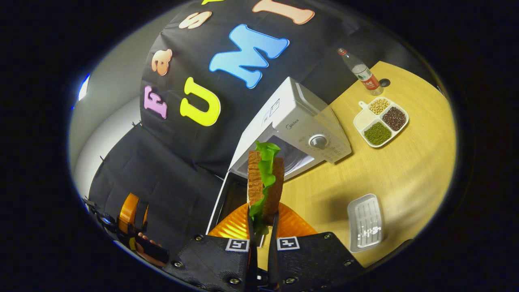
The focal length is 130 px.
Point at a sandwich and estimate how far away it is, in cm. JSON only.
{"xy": [265, 164], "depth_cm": 11.2}
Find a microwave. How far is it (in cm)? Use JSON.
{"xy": [294, 123], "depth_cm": 25.9}
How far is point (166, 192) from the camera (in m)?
0.966
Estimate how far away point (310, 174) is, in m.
0.445
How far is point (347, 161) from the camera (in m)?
0.325
